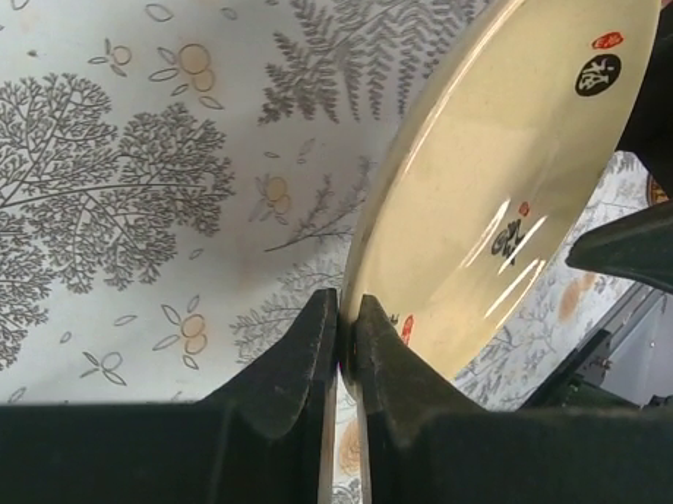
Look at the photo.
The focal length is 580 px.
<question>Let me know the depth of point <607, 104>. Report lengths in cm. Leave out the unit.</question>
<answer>19.9</answer>
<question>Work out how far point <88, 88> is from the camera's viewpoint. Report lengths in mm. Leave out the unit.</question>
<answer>166</answer>
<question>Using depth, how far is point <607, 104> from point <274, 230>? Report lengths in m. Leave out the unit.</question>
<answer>0.133</answer>
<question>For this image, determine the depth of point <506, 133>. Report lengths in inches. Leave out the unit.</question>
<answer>7.2</answer>
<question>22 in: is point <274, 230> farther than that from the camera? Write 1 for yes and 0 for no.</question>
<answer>0</answer>
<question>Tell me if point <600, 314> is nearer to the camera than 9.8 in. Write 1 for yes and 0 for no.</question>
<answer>0</answer>
